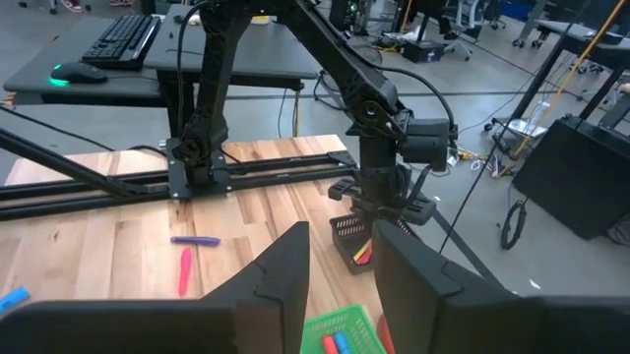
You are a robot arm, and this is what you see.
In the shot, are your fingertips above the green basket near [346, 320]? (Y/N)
Y.
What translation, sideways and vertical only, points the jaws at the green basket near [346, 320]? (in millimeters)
right 42, down 318
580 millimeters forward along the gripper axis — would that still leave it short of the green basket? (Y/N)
N.
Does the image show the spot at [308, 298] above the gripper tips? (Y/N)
N.
